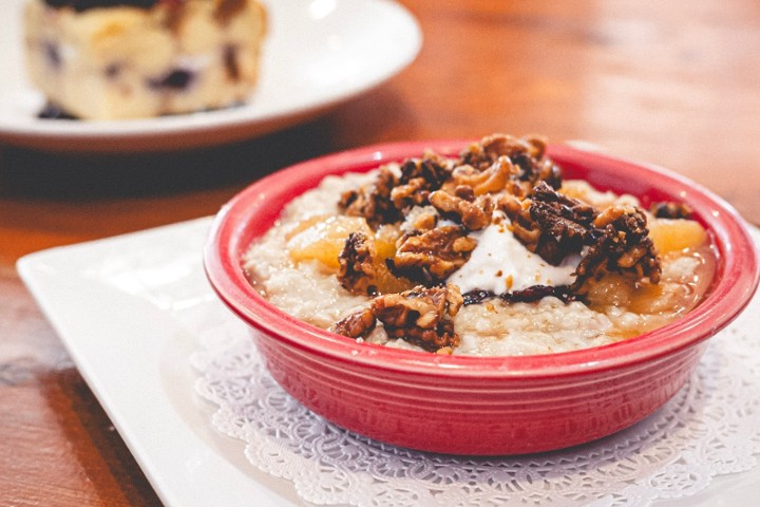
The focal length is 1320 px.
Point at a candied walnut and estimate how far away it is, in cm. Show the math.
Pixel: (518, 160)
Edges: (468, 147), (561, 171)
Apparent span = √((561 - 468)² + (171 - 147)²) = 96 px
Physical span ≈ 3.1 cm
Depth = focal length × physical span / apparent span = 1320 × 3.1 / 96 = 42.6 cm
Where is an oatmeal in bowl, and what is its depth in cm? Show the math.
Pixel: (482, 287)
Edges: (212, 283), (753, 292)
Apparent span = √((753 - 212)² + (292 - 283)²) = 541 px
Physical span ≈ 15.7 cm
Depth = focal length × physical span / apparent span = 1320 × 15.7 / 541 = 38.3 cm
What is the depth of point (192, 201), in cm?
56.5
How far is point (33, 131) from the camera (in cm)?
54.1
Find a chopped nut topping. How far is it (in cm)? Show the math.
Pixel: (472, 210)
Edges: (339, 258), (687, 207)
Apparent span = √((687 - 339)² + (258 - 207)²) = 352 px
Physical span ≈ 10.4 cm
Depth = focal length × physical span / apparent span = 1320 × 10.4 / 352 = 39.0 cm
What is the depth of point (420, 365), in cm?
34.2
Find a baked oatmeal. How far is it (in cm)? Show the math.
Pixel: (481, 255)
Edges: (250, 251), (713, 261)
Apparent span = √((713 - 250)² + (261 - 251)²) = 463 px
Physical span ≈ 13.7 cm
Depth = focal length × physical span / apparent span = 1320 × 13.7 / 463 = 39.1 cm
